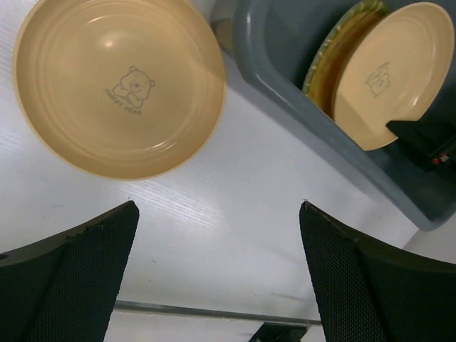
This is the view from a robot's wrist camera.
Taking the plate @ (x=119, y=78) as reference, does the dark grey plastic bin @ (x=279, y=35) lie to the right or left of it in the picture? right
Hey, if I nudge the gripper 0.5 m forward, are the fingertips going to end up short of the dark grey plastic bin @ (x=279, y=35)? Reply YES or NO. NO
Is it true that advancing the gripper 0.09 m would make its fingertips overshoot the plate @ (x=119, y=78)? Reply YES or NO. NO
